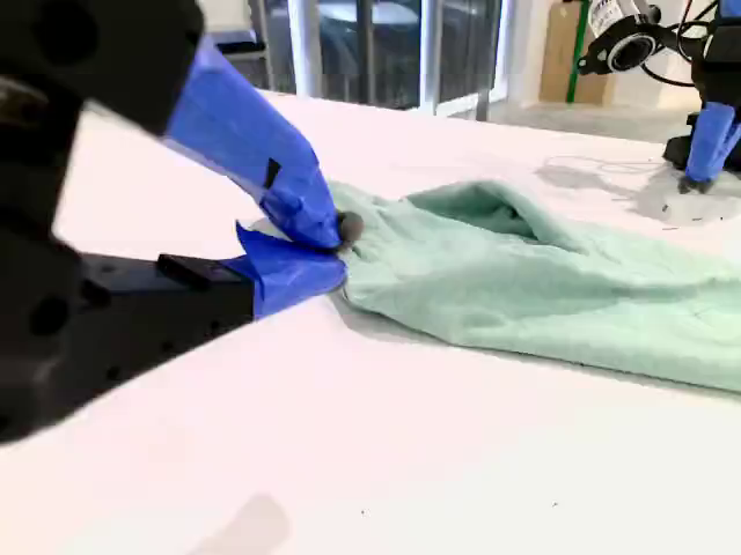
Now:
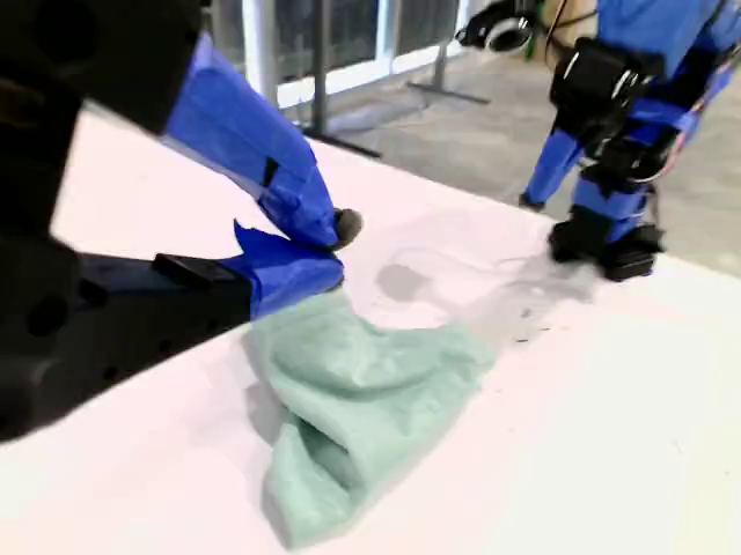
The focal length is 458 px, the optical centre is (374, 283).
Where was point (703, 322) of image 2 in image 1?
out of view
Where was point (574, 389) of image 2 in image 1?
out of view
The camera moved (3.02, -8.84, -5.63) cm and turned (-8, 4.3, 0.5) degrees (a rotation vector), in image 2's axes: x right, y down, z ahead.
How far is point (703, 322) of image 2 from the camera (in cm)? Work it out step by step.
Match in image 1: out of view, so can't triangulate
Estimated depth ≈ 24.6 cm
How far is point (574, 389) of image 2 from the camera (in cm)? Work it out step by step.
Match in image 1: out of view, so can't triangulate
Estimated depth ≈ 21.5 cm
